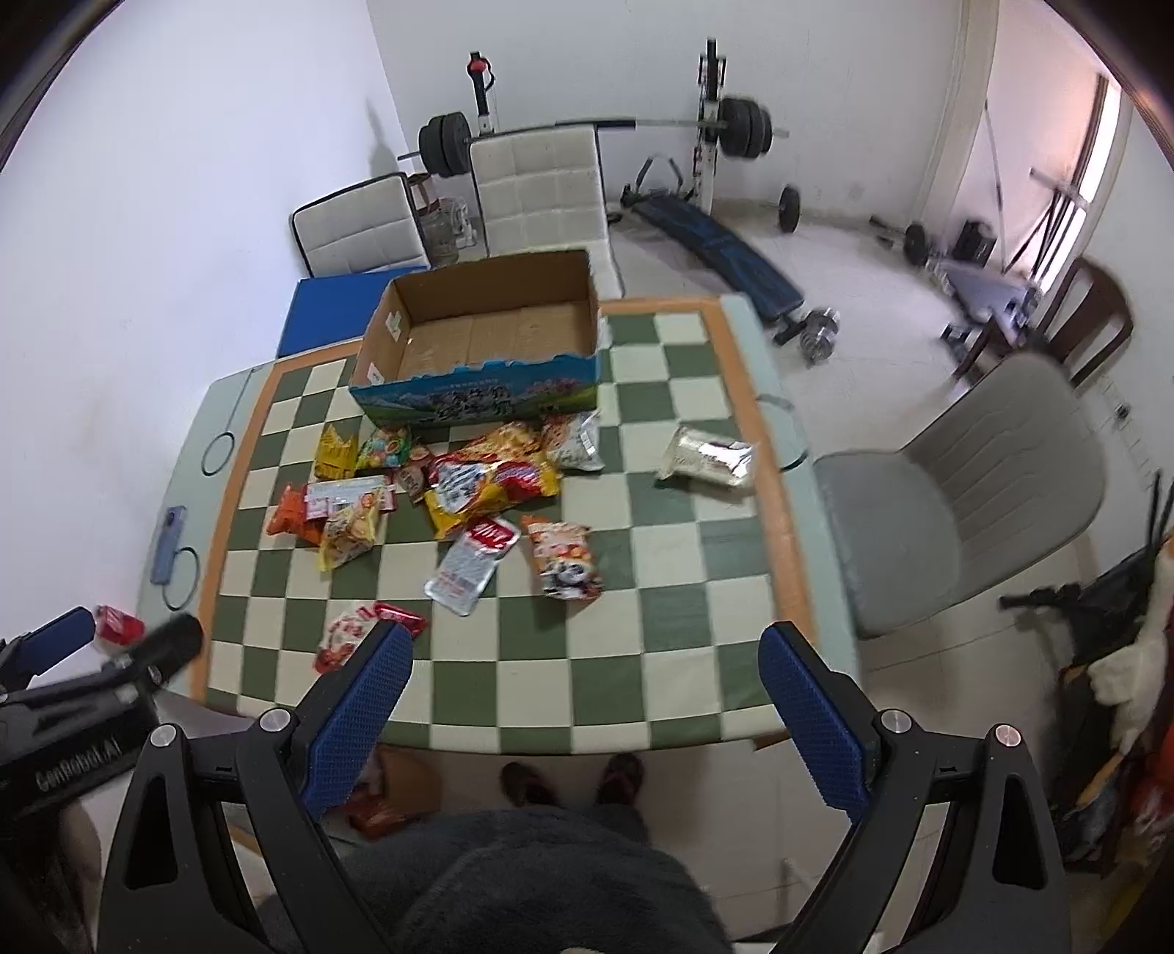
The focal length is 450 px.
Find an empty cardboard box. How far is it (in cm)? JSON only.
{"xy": [485, 346], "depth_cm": 67.8}
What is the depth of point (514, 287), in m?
0.663
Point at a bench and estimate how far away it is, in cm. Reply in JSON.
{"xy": [715, 249], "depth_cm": 163.4}
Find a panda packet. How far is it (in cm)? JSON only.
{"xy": [566, 562], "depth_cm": 51.6}
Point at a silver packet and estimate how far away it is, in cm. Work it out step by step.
Location: (705, 459)
Opposite edges: (664, 451), (753, 463)
Apparent size = √((753 − 664)² + (463 − 451)²) = 90 px
Real size ≈ 11.9 cm
Distance = focal length × real size ÷ apparent size = 450 × 11.9 ÷ 90 = 59.5 cm
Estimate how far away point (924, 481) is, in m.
0.868
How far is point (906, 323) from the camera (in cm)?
166.2
